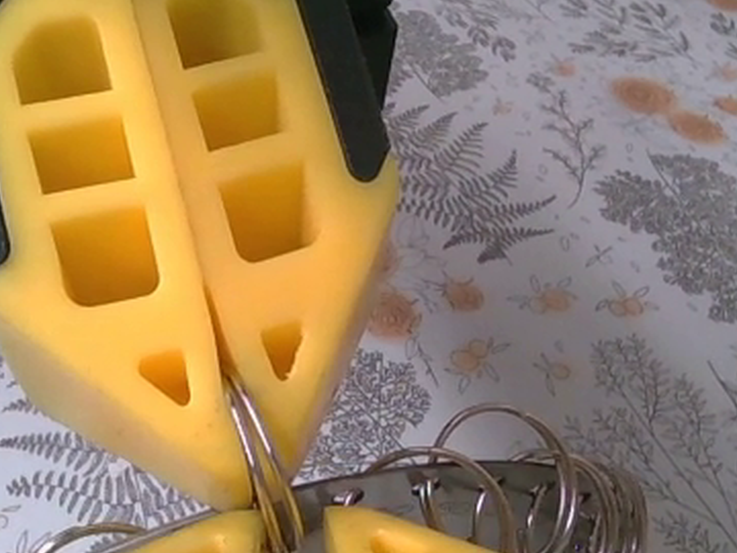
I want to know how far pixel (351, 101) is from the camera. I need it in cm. 9.5 centimetres
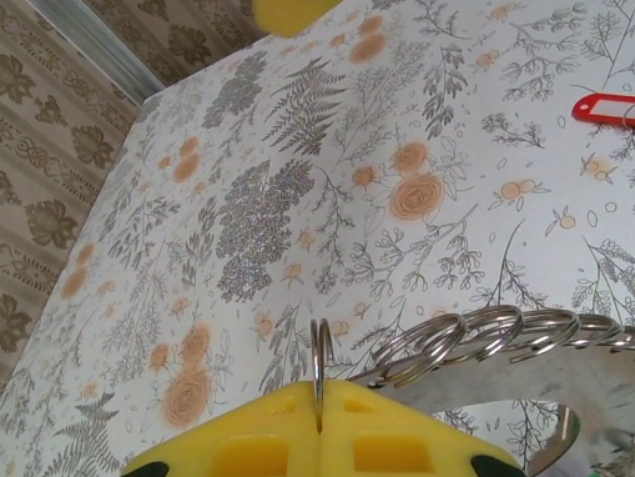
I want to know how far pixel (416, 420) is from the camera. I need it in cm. 7.5 centimetres
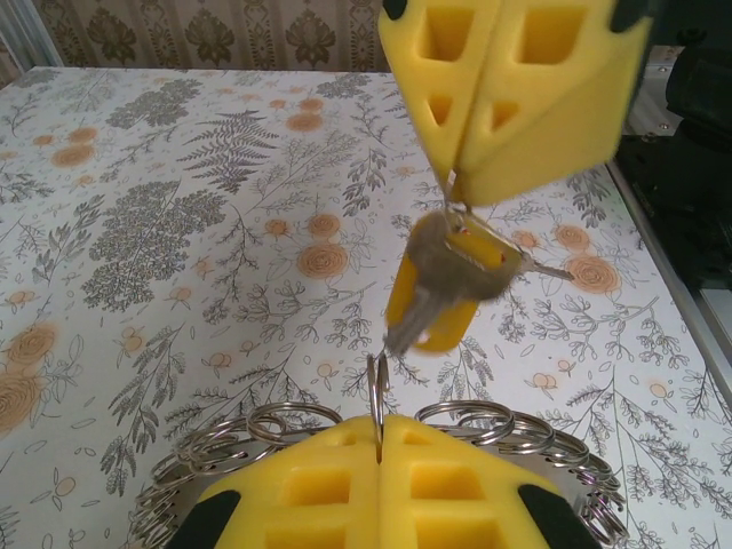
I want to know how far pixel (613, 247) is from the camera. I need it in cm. 35.1 centimetres
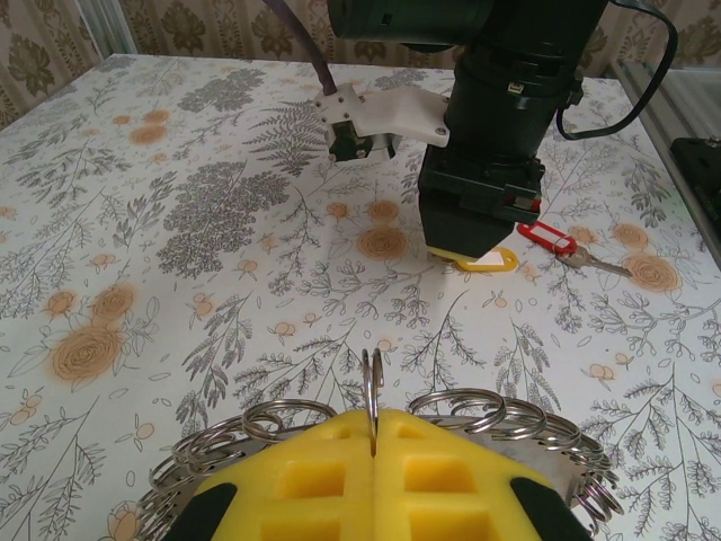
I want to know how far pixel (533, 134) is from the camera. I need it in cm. 22.9 centimetres
